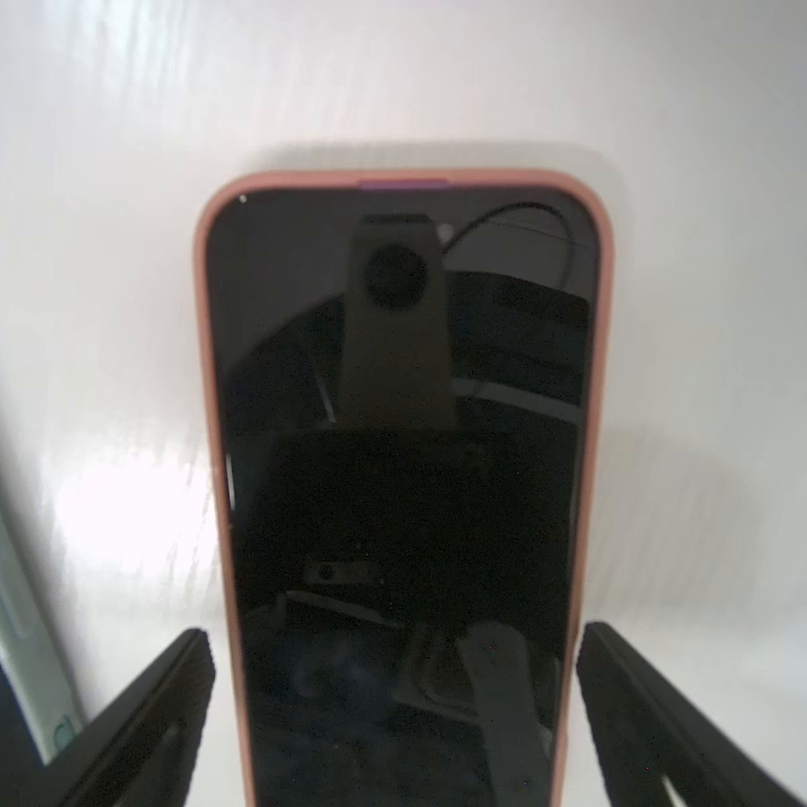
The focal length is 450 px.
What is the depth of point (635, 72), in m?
0.087
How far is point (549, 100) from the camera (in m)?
0.088
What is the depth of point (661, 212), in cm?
9.3
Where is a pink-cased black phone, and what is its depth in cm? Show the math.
Pixel: (403, 418)
Edge pixels: (215, 487), (590, 487)
Apparent size = 590 − 215 = 375 px
Physical size ≈ 7.6 cm
Depth = focal length × physical size / apparent size = 450 × 7.6 / 375 = 9.1 cm
